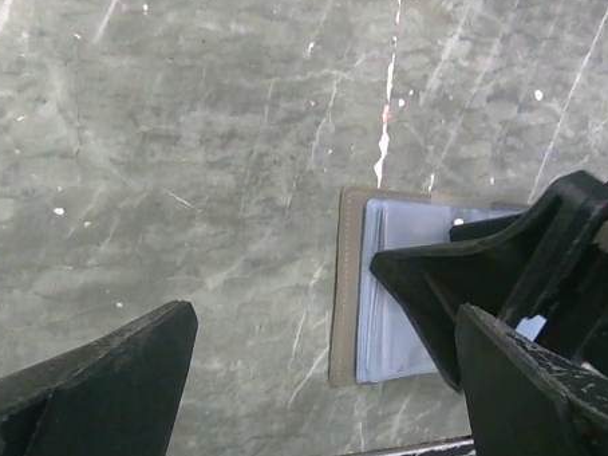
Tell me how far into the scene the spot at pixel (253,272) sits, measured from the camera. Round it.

Approximately 25 centimeters.

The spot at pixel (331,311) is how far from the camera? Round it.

About 27 centimeters.

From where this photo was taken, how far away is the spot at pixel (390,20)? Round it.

The camera is 28 centimeters from the spot at pixel (390,20).

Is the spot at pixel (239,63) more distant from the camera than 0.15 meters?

Yep

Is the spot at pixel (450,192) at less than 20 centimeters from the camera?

Nope

